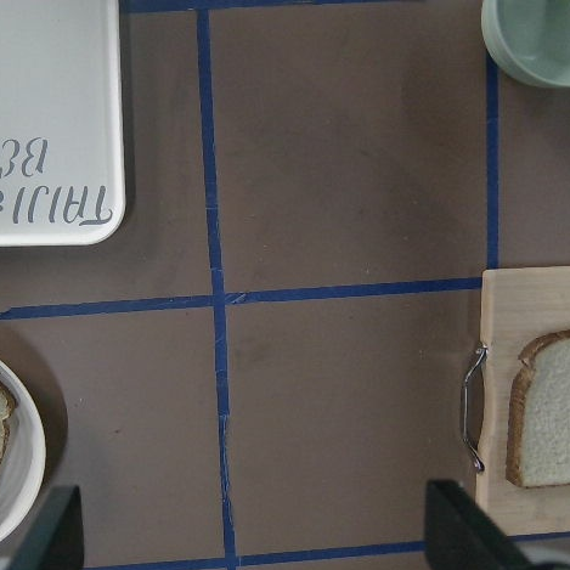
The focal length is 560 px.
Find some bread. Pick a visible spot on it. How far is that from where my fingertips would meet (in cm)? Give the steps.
Where the fingertips would meet: pixel (250, 499), depth ≈ 16.0 cm
Bread: pixel (552, 391), depth ≈ 47.2 cm
Forward = object depth − fingertip depth = 47.2 − 16.0 = 31.2 cm
Right of the fingertips ≈ 27.6 cm
Down from the fingertips ≈ 2.8 cm
Total distance = √(forward² + right² + down²) = √(31.2² + 27.6² + 2.8²) = 41.7 cm
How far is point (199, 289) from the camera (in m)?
0.472
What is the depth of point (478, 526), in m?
0.120
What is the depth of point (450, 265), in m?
0.479
